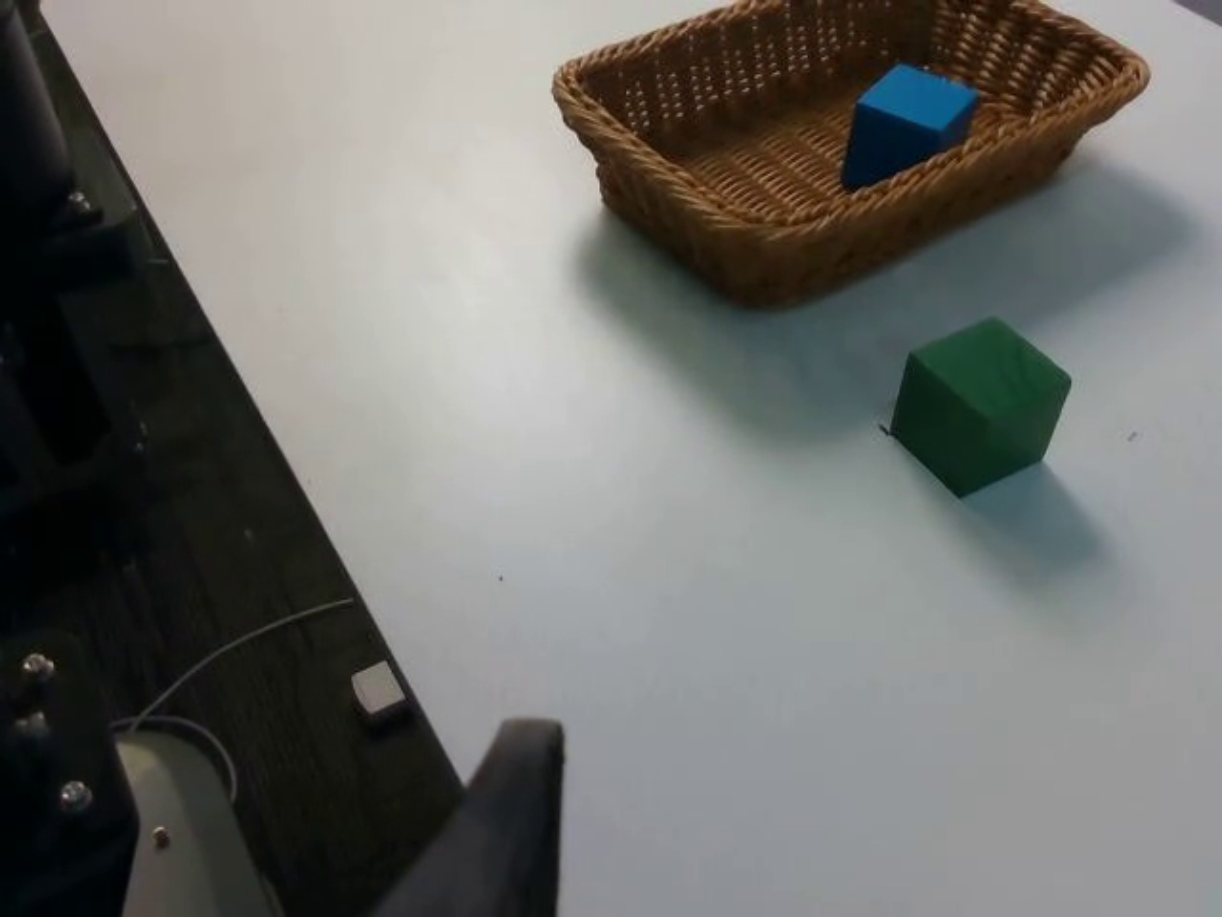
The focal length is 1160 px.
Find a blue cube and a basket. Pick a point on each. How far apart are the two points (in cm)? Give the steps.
Blue cube: at (909, 127), depth: about 61.1 cm
Basket: at (661, 191), depth: about 57.2 cm
Difference across the image: about 13.8 cm
Depth difference = 61.1 - 57.2 = 3.9 cm
Distance = sqrt(difference across the image^2 + depth difference^2) = sqrt(13.8^2 + 3.9^2) = 14.3 cm
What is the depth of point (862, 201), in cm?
55.3
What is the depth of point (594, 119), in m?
0.602
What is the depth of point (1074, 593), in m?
0.489
